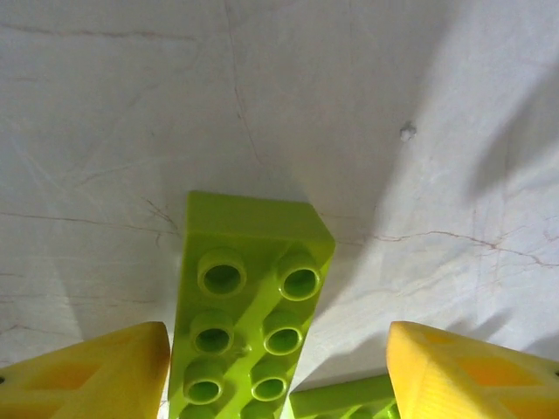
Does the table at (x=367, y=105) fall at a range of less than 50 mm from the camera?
no
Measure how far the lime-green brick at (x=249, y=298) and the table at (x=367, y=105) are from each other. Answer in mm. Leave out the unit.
52
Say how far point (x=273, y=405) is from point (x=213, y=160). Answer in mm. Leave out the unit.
73
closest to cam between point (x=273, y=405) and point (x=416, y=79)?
point (x=416, y=79)
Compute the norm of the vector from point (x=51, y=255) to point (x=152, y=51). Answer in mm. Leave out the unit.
53
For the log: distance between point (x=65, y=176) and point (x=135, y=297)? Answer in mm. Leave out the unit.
36
